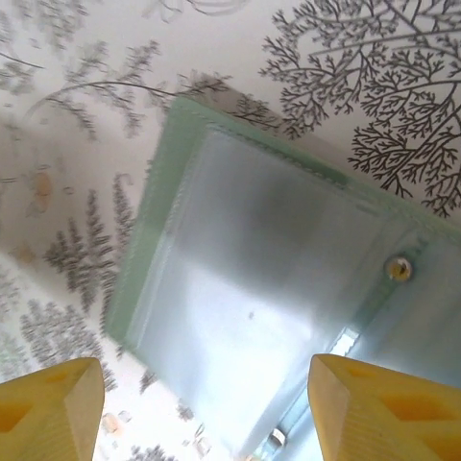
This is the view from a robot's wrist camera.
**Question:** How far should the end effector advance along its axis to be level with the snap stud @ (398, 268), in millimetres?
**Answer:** I'd say 18 mm.

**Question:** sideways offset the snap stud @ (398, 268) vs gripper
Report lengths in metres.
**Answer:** Around 0.053 m to the right.

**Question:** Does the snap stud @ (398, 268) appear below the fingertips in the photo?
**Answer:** No.

